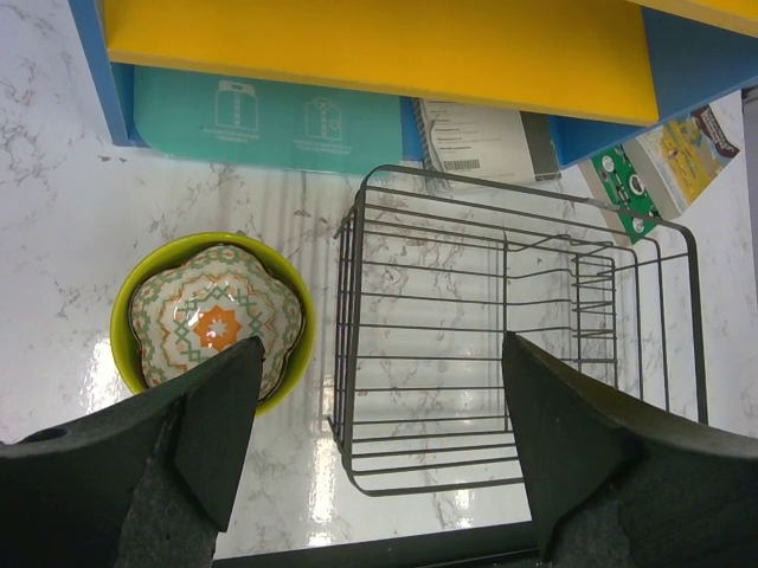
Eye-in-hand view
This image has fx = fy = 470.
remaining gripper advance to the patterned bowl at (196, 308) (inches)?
3.9 in

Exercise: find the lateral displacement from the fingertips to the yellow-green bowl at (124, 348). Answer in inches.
left by 5.8 in

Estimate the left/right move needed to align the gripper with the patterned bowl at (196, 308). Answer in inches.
left by 4.7 in

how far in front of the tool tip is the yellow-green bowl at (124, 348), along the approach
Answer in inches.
2.3 in

